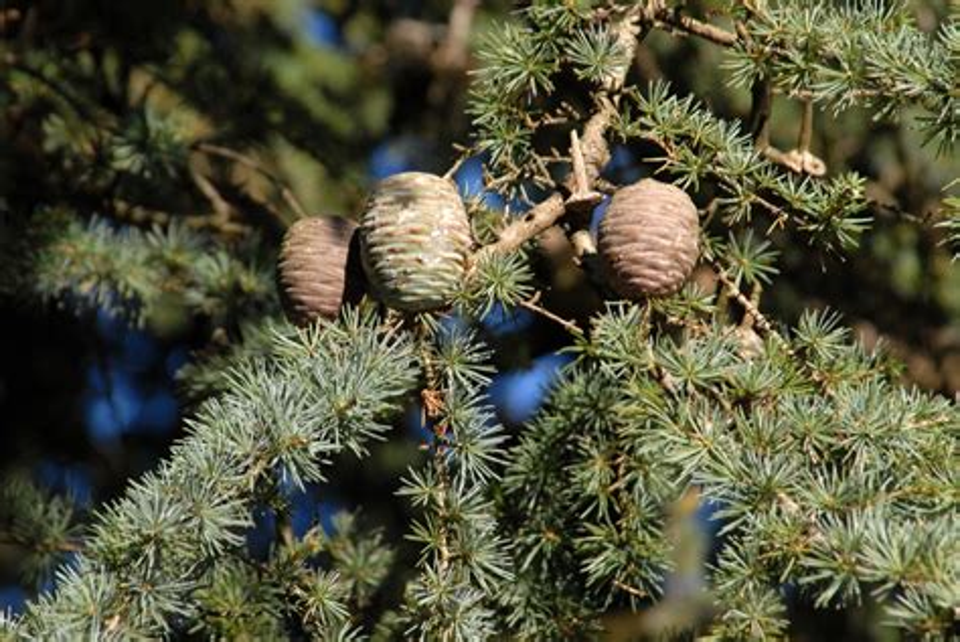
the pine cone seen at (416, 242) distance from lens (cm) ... 128.6
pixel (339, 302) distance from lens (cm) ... 135.6
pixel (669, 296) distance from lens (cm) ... 132.3
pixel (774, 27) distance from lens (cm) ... 136.2
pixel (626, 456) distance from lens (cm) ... 142.1
